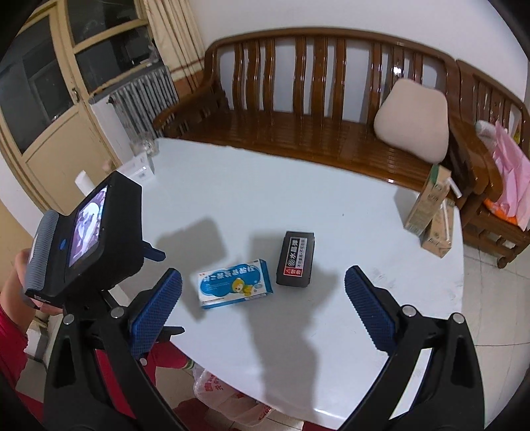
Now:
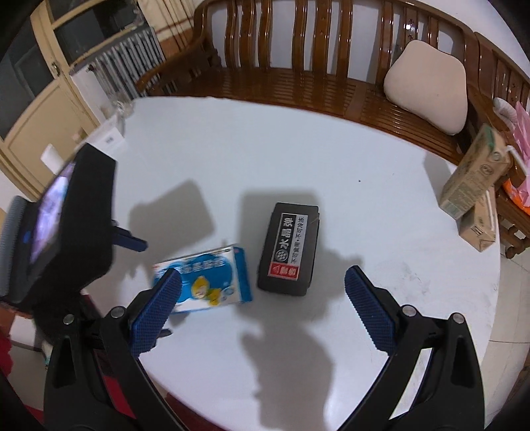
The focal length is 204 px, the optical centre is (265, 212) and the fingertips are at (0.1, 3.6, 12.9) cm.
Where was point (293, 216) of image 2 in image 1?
[298, 239]
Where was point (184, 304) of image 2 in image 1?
[226, 297]
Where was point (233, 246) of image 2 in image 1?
[259, 259]
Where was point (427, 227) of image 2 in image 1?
[395, 243]
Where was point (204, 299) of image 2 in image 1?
[241, 292]
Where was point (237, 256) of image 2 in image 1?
[262, 265]
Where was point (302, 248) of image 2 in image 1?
[303, 258]
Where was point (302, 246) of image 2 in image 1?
[304, 256]
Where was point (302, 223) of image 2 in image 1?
[304, 243]
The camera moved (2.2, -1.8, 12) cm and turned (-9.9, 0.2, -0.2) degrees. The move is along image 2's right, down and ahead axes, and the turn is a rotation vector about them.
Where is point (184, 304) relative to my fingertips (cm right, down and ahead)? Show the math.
Same point in image 1: (226, 297)
Lens distortion: too large to triangulate
Estimated depth: about 18.3 cm
Right of the camera: about -8.4 cm
Down from the camera: about 9.5 cm
Offset = (right, down, depth) - fingertips = (-8.4, 9.5, 18.3) - (0.1, 3.6, 12.9) = (-8.5, 5.9, 5.4) cm
Between the fingers? no
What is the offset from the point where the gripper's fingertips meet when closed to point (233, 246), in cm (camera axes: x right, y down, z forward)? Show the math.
Same point in image 1: (259, 259)
Lens distortion: small
With the camera's turn undone = (259, 259) rotated by (9.9, -0.2, 0.2) degrees = (258, 223)
Shift in x = 258 - 233 = 25 px
Pixels from centre = 258 - 265 = -7 px
Depth = (focal length * move right - pixels from centre * move ahead) / shift = (204 * 2.2 - (-7) * 12) / 25 = (448.8 - (-84)) / 25 = 532.8 / 25 = 21.3 cm
Right of the camera = (x - centre x) * depth / focal length = (233 - 265) * 21.3 / 204 = -3.3 cm
Down from the camera = (y - centre y) * depth / focal length = (246 - 212) * 21.3 / 204 = 3.6 cm
Offset = (right, down, depth) - fingertips = (-3.3, 3.6, 21.3) - (0.1, 3.6, 12.9) = (-3.4, 0.0, 8.4) cm
Between the fingers? no
